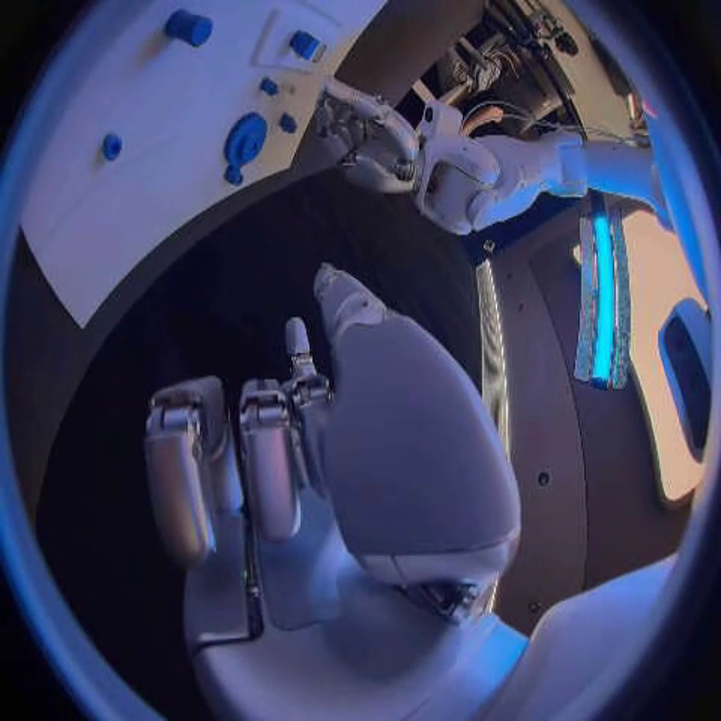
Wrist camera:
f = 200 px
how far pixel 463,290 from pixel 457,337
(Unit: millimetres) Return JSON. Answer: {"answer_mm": 583}
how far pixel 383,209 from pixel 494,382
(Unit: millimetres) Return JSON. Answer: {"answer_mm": 1389}
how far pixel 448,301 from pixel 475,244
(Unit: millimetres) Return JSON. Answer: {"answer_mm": 1409}
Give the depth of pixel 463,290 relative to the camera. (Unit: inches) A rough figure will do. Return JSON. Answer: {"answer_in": 70}
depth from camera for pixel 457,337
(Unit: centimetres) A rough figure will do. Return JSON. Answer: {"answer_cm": 144}
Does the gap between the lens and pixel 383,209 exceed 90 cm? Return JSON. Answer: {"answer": true}
